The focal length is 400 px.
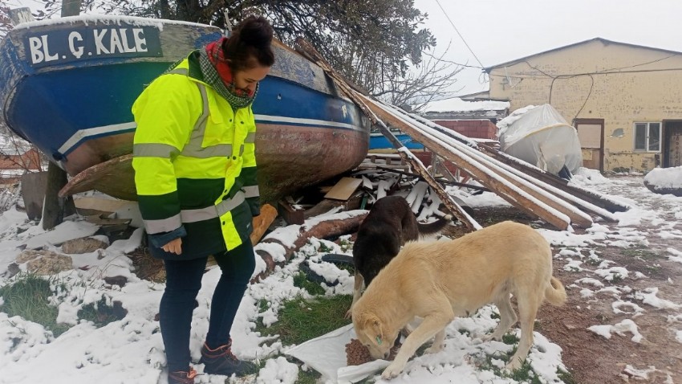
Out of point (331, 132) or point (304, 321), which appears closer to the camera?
point (304, 321)

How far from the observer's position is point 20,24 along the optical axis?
3.49 metres

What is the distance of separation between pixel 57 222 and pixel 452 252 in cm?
581

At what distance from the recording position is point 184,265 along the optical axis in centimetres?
235

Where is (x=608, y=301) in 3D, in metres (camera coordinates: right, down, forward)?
(2.55, 1.04, 3.80)

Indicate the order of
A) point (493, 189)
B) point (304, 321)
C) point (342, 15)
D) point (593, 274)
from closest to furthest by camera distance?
point (304, 321) → point (593, 274) → point (493, 189) → point (342, 15)

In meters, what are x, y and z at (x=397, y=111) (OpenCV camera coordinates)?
(1.29, -1.84, 9.10)

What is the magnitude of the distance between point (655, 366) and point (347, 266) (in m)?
2.85

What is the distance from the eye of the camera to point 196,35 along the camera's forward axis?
4016mm

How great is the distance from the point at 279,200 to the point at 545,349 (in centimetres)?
436

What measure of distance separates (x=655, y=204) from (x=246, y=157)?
31.9 ft

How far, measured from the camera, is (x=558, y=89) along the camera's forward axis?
21.9 m

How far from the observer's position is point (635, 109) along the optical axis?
20.7 meters

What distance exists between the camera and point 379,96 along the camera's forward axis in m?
14.4

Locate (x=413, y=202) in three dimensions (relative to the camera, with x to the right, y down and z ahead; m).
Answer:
(1.33, 0.20, 7.30)

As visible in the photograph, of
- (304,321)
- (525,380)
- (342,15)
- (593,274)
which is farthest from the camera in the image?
(342,15)

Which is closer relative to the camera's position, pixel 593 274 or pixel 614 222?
pixel 593 274

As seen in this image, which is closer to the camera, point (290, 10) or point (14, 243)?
point (14, 243)

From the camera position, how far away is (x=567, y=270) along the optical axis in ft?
15.3

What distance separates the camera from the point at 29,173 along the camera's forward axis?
22.2ft

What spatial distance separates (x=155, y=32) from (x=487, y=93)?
928 inches

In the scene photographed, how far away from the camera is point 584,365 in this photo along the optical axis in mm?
2848

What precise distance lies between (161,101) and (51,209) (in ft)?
16.9
